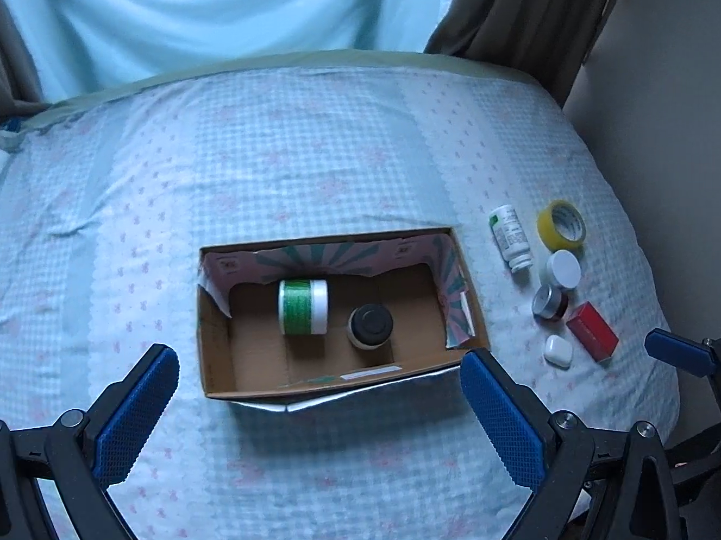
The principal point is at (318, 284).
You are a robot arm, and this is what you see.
Q: Could you estimate the x, y, z coordinates of the black-lidded jar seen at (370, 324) relative to the camera? I'd like them in cm, and the axes are x forward, y left, z up.
A: (37.2, -5.6, -8.1)
Q: position of the white lid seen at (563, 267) wrt camera, x forward, y left, z up, units cm?
A: (42.0, -37.6, -2.2)
